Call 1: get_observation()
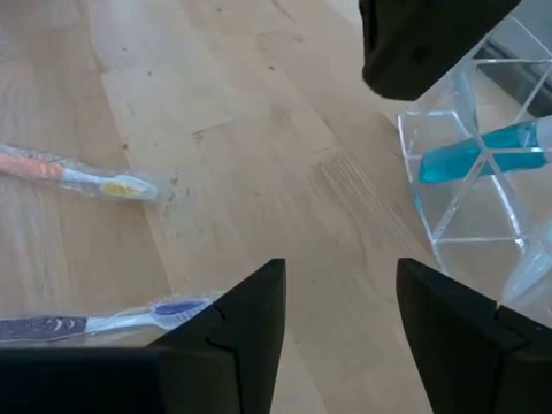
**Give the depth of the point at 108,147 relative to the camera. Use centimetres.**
Approximately 26.5 cm.

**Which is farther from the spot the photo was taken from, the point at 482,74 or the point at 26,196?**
The point at 482,74.

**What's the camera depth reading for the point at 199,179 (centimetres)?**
Approximately 24.7 cm.

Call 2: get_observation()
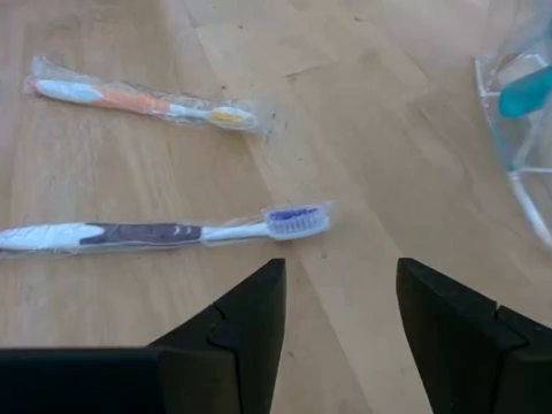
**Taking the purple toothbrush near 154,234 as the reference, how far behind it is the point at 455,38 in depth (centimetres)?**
Approximately 9.4 cm.

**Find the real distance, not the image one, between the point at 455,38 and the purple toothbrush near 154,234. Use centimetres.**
Approximately 27.0 cm.

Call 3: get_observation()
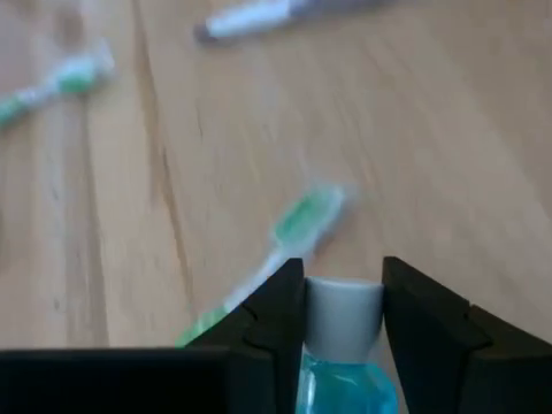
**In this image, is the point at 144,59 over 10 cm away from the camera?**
Yes.

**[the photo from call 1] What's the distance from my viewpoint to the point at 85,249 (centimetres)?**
Approximately 21.8 cm.

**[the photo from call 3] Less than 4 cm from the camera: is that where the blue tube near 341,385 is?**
No.

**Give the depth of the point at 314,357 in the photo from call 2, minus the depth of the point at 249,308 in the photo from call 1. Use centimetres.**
8.1 cm.

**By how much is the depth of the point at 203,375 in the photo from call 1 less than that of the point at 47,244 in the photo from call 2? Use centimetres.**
15.1 cm.

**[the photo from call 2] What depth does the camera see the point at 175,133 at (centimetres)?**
Approximately 24.6 cm.

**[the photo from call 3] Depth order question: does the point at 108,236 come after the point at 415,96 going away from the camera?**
Yes.

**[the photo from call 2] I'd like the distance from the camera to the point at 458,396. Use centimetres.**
Approximately 6.9 cm.

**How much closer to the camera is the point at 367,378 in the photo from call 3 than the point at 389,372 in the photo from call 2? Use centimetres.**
5.4 cm.

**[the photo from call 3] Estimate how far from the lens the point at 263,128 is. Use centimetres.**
Approximately 17.4 cm.

